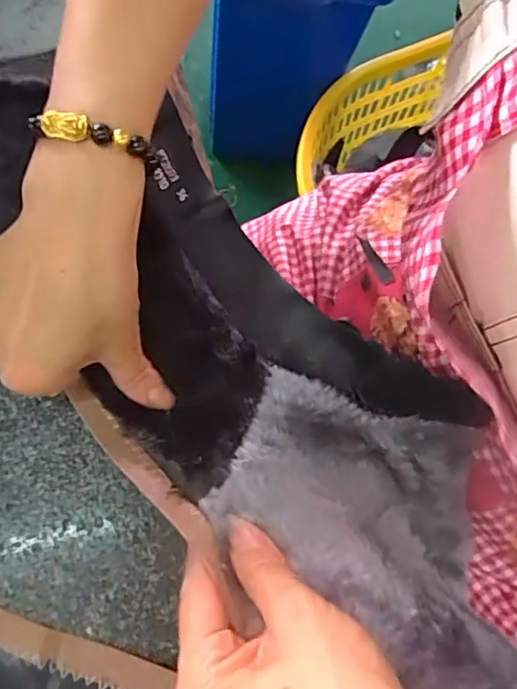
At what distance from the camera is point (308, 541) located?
26.5 centimetres

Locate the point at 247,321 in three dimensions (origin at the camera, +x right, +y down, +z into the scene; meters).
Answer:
(-0.009, -0.013, 0.325)

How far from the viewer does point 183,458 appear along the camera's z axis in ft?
0.906

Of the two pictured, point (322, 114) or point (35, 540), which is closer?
point (35, 540)

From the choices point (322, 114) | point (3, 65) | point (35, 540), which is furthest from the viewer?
point (322, 114)

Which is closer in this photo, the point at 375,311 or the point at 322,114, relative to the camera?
the point at 375,311

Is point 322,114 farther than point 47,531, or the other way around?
point 322,114

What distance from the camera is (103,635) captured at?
285mm

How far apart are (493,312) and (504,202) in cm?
4.2

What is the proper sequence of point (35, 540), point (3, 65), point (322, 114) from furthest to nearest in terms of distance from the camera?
point (322, 114), point (3, 65), point (35, 540)

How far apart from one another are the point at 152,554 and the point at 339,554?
0.096 metres

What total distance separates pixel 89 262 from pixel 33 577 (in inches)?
6.52

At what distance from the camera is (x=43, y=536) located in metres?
0.292

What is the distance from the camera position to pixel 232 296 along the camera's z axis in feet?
1.067

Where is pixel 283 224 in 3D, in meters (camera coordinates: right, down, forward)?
(0.016, -0.099, 0.487)

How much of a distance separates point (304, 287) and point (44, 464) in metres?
0.242

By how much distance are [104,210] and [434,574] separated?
10.16 inches

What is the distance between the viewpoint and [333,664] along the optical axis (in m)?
0.203

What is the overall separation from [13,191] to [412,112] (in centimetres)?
104.6

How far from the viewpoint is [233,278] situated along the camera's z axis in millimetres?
327

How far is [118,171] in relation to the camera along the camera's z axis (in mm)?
231

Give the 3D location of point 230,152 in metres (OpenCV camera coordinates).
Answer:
(-0.063, -0.359, 1.097)

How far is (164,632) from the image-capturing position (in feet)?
0.952
